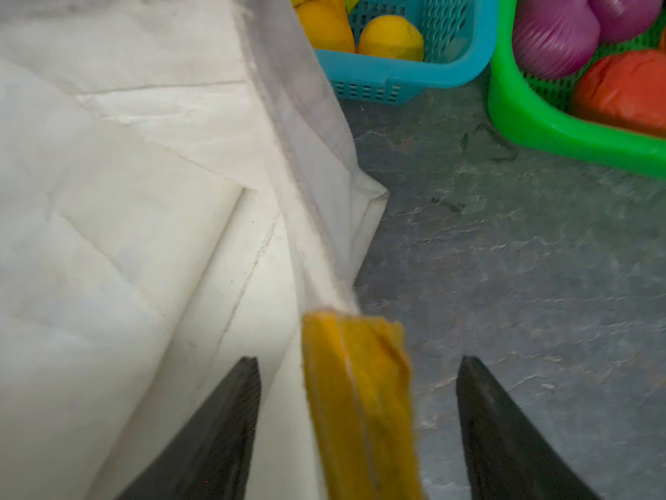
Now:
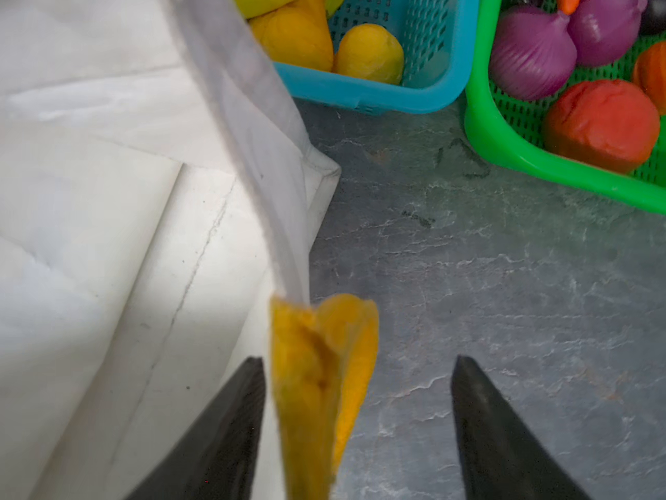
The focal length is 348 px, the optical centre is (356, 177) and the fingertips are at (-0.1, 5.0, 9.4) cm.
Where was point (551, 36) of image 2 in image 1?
[572, 11]
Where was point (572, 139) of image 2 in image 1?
[602, 111]
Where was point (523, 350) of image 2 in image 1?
[566, 335]
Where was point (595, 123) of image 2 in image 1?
[626, 93]
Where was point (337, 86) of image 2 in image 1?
[363, 65]
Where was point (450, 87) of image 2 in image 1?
[475, 61]
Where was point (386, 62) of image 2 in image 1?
[407, 49]
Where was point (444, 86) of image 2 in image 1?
[469, 59]
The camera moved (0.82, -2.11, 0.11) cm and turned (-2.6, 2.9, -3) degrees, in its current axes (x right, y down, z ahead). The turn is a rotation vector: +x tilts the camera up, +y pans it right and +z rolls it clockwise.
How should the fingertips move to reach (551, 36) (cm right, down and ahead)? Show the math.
Same point in image 1: (572, 11)
Lens distortion: small
Without the rotation = (572, 11) rotated by (2.6, -2.9, 3) degrees = (561, 8)
Disparity in y = 8 - 36 = -28 px
Pixels from centre = 8 - 177 = -169 px
Depth = (focal length * move down - pixels from centre * move ahead) / disparity = (348 * (-2.11) - (-169) * 0.11) / (-28) = (-734.28 - (-18.59)) / (-28) = -715.69 / (-28) = 25.6 cm
Right of the camera: about 14.3 cm
Down from the camera: about -9.7 cm
From the fingertips = (right, down, depth) - fingertips = (14.3, -9.7, 25.6) - (-0.1, 5.0, 9.4) = (14.4, -14.7, 16.2) cm
Is that point where the fingertips would close? no
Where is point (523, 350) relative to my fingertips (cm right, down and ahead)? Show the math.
Same point in image 1: (566, 335)
Lens distortion: small
Without the rotation = (566, 335) rotated by (2.6, -2.9, 3) degrees = (531, 322)
Disparity in y = 322 - 350 = -28 px
Pixels from centre = 322 - 177 = 145 px
Depth = (focal length * move down - pixels from centre * move ahead) / disparity = (348 * (-2.11) - 145 * 0.11) / (-28) = (-734.28 - 15.95) / (-28) = -750.23 / (-28) = 26.8 cm
Right of the camera: about 12.8 cm
Down from the camera: about 12.4 cm
From the fingertips = (right, down, depth) - fingertips = (12.8, 12.4, 26.8) - (-0.1, 5.0, 9.4) = (12.9, 7.4, 17.4) cm
Is that point where the fingertips would close? no
